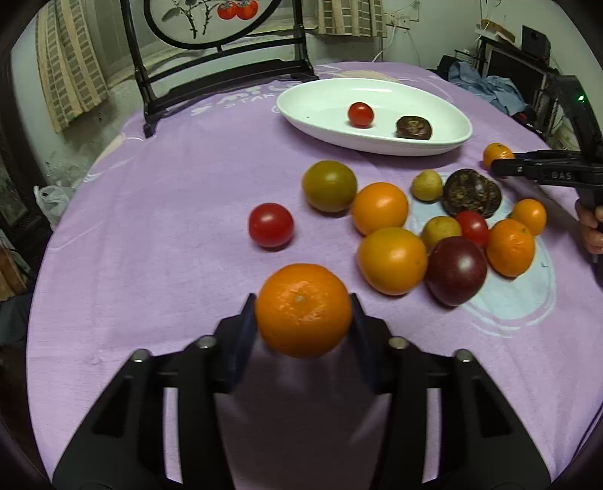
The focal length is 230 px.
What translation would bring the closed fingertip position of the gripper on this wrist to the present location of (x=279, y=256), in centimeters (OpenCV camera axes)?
(-1.4, -2.4, 1.7)

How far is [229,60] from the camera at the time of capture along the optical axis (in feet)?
2.501

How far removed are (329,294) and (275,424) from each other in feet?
0.235

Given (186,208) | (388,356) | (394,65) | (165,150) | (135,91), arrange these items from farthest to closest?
1. (135,91)
2. (394,65)
3. (165,150)
4. (186,208)
5. (388,356)

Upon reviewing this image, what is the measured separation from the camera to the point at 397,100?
305mm

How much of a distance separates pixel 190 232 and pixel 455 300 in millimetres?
183

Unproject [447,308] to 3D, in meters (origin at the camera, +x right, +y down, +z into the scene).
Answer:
(0.087, 0.041, 0.114)

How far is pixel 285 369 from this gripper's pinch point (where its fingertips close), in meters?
0.041

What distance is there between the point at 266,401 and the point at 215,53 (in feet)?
1.718

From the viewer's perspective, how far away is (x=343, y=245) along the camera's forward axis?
150 millimetres

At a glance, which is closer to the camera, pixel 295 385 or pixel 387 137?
pixel 295 385

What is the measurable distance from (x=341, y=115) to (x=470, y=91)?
3.408ft

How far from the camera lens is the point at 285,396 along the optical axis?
0.095m

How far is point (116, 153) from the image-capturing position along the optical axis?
0.283m

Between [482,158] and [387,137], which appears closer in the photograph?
[387,137]

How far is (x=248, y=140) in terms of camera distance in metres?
0.249

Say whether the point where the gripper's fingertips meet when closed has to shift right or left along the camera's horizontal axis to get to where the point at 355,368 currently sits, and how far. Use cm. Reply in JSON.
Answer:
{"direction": "right", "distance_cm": 2.7}

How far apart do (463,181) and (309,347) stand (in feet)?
0.534

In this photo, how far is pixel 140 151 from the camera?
0.270 m

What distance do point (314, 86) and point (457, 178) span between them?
26.7 centimetres

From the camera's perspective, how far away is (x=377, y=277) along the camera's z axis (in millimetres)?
112

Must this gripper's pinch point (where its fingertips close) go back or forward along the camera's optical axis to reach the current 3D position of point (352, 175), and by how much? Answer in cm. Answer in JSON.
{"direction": "forward", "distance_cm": 2.3}

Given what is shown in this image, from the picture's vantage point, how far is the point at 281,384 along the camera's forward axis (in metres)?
0.099

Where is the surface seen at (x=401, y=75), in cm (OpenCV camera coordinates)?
(23.9, -39.2, 41.5)

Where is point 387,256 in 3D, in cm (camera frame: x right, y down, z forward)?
(4.2, 0.8, 10.9)

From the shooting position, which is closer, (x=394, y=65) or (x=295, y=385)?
(x=295, y=385)

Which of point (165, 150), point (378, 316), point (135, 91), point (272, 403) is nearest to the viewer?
point (272, 403)
